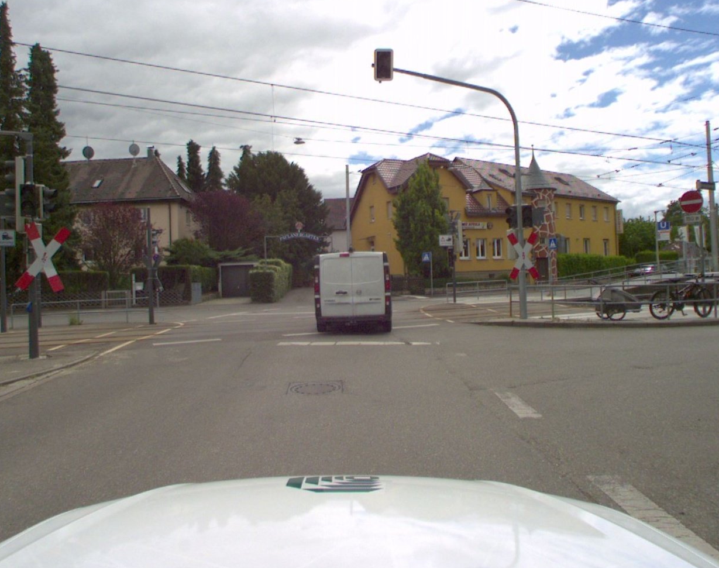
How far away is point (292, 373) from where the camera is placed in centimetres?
827

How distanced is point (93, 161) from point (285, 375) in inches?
1808

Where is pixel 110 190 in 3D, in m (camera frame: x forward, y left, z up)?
(43.33, 19.76, 7.25)

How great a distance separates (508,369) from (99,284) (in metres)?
27.4

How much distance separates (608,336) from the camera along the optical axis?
1230 cm

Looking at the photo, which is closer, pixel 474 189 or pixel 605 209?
pixel 474 189

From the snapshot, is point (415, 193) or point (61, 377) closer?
point (61, 377)

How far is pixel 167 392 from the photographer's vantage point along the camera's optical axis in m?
7.26

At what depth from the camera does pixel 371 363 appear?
9069 millimetres

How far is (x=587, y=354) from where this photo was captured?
999 centimetres

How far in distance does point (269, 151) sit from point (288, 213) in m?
9.25

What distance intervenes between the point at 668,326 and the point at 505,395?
9.10 meters

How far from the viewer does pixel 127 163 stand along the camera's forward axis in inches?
1835

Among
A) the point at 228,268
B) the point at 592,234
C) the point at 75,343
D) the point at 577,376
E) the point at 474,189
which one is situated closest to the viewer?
the point at 577,376

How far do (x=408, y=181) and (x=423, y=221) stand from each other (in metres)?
3.95

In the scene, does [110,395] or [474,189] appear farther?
[474,189]

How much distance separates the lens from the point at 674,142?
80.0 feet

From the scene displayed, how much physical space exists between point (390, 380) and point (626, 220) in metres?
68.1

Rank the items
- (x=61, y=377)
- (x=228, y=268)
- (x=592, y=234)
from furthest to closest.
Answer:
1. (x=592, y=234)
2. (x=228, y=268)
3. (x=61, y=377)

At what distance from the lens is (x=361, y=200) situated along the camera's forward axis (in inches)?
1898

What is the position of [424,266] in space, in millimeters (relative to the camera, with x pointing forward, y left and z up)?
(40532, -4455, 1291)

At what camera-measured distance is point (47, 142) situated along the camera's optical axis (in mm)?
28714

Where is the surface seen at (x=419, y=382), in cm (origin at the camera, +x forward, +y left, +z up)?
(760, -76, -128)
